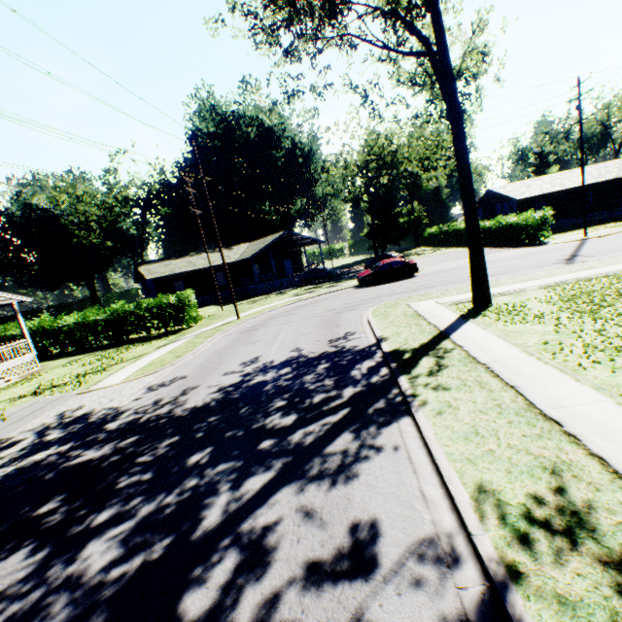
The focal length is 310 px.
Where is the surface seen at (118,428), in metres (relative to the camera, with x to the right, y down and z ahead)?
(-5.44, 3.30, 8.77)

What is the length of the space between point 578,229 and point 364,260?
29419 millimetres

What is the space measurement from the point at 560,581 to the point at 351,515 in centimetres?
231

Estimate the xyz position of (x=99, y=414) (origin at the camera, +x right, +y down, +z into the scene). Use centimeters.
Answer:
(-683, 335, 1005)

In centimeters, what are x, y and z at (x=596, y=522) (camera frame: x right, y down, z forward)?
(320, 237, 349)

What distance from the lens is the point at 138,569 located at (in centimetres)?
425

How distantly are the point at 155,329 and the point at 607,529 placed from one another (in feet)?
82.4

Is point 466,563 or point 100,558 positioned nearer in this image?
point 466,563

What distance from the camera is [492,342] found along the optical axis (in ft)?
29.2

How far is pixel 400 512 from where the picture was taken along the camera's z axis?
168 inches

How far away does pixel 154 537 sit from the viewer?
471 cm

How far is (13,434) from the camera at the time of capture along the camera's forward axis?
9.98 meters

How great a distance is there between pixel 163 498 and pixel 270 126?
5899 centimetres

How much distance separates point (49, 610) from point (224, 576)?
228cm

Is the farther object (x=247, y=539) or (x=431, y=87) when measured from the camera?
(x=431, y=87)

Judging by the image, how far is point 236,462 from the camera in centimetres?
612

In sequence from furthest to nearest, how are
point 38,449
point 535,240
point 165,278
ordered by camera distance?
point 165,278
point 535,240
point 38,449

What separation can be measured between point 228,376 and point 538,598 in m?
9.57

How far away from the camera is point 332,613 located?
3.26 metres

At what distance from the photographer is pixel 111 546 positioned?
4715mm

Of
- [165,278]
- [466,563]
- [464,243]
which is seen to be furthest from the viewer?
[464,243]

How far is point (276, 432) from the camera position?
22.5ft

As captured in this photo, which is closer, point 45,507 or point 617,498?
point 617,498
